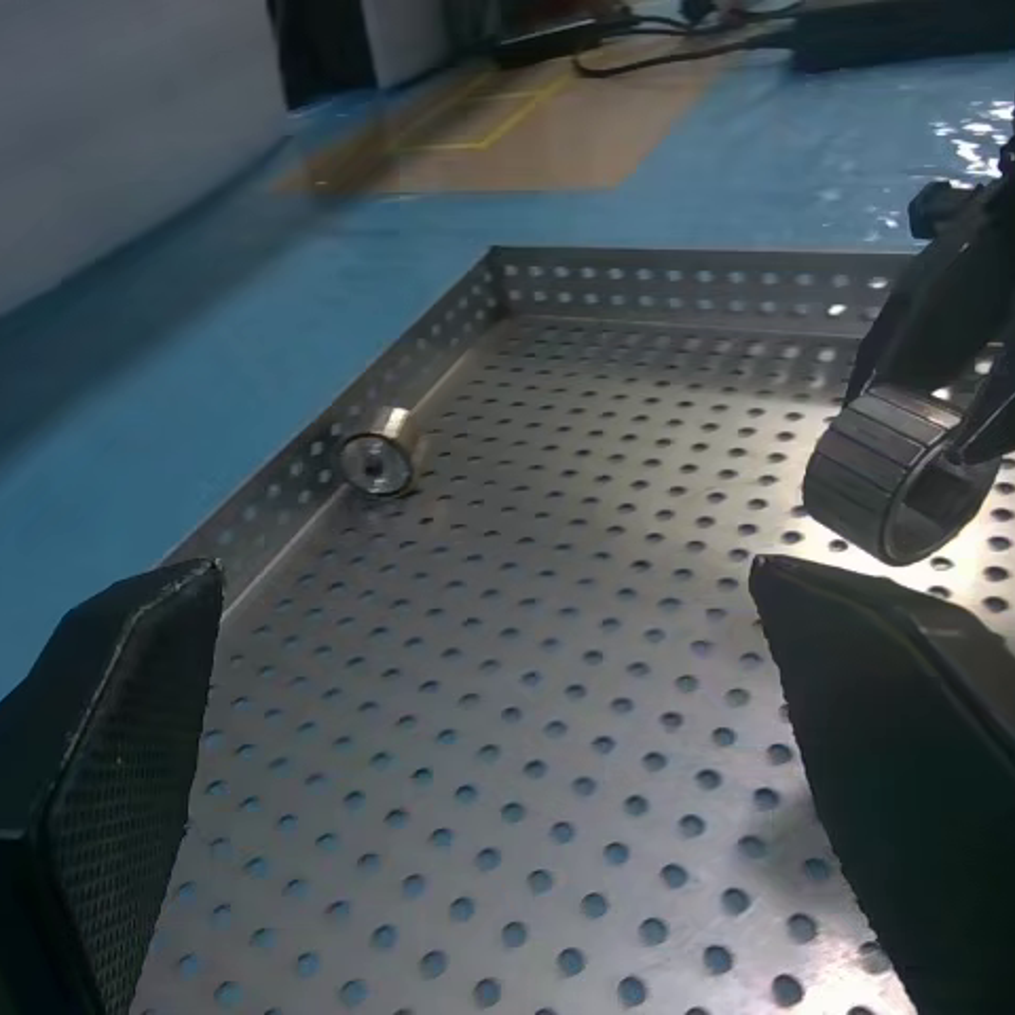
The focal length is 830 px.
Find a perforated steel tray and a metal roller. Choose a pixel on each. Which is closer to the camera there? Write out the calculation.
Perforated steel tray: at (500, 781), depth ≈ 24.0 cm
Metal roller: at (887, 487), depth ≈ 19.2 cm
Depths: 19.2 < 24.0
Answer: metal roller
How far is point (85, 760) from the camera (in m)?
0.065
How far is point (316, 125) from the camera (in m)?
0.935
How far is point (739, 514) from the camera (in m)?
0.304
